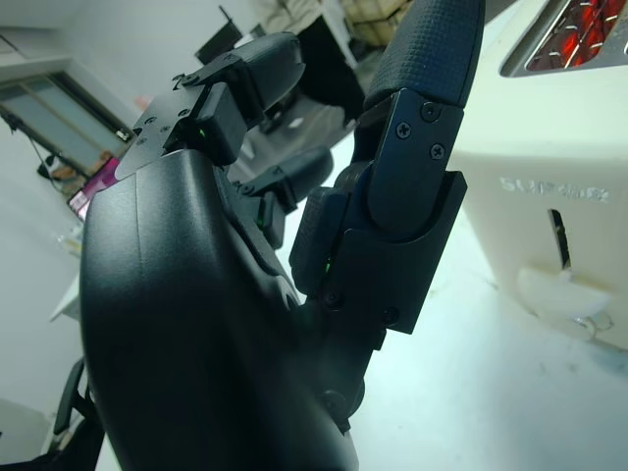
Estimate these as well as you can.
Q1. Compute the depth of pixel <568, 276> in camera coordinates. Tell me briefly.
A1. From the viewpoint of this photo, pixel <568, 276> is 136 mm away.

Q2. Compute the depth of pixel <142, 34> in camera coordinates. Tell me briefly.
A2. From the viewpoint of this photo, pixel <142, 34> is 2683 mm away.

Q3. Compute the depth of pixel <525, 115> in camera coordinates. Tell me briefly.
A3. From the viewpoint of this photo, pixel <525, 115> is 114 mm away.

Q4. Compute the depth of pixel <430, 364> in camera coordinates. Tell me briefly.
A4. From the viewpoint of this photo, pixel <430, 364> is 222 mm away.

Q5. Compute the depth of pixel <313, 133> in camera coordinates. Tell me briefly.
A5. From the viewpoint of this photo, pixel <313, 133> is 2265 mm away.

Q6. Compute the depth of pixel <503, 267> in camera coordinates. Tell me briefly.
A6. From the viewpoint of this photo, pixel <503, 267> is 179 mm away.

